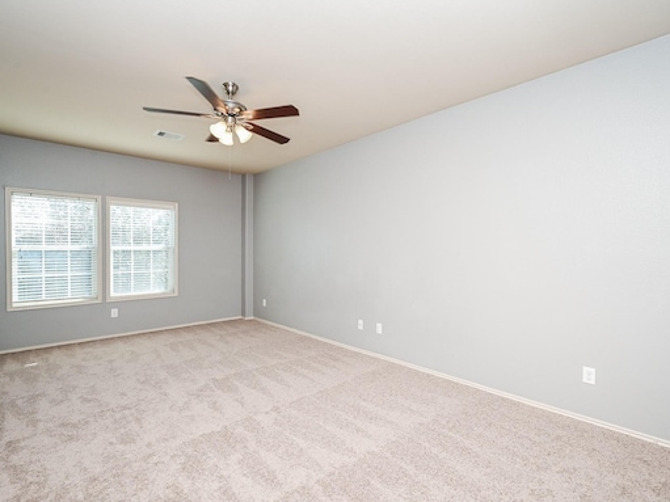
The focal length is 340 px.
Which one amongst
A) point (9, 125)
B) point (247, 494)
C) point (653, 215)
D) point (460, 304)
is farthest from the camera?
point (9, 125)

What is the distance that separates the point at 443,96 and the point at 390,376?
9.16 ft

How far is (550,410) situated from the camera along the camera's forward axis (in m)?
2.65

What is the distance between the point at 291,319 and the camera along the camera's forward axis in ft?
18.3

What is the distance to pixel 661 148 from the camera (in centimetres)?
215

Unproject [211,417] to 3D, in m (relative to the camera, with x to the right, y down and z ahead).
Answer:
(-0.94, 1.29, 2.72)

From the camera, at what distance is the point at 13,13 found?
7.19ft

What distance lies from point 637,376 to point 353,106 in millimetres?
3210

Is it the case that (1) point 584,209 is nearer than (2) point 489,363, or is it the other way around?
(1) point 584,209

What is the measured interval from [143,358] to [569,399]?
175 inches

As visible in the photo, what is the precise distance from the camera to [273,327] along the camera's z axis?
5.81 m

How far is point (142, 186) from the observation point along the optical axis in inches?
215

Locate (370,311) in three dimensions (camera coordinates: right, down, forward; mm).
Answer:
(461, 755, 4255)

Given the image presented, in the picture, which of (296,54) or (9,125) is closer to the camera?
(296,54)

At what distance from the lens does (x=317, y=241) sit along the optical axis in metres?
5.07

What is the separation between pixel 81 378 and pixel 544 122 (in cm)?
495

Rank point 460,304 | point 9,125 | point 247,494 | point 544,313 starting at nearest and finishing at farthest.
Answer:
point 247,494 < point 544,313 < point 460,304 < point 9,125

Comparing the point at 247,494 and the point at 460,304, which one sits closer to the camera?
the point at 247,494

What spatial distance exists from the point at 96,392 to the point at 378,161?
12.2 feet

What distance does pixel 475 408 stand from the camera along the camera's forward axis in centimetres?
275

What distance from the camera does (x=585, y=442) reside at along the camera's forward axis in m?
2.20

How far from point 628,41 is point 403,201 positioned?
2.22m

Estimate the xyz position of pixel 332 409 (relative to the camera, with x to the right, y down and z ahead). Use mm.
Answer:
(-9, 1296, 2789)
